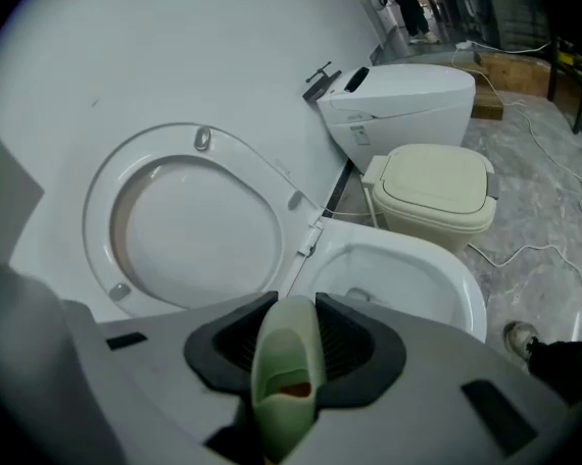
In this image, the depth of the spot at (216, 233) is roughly 0.249 m.
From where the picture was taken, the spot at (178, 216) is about 0.209 m away.
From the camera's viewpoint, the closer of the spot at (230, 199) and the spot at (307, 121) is the spot at (230, 199).
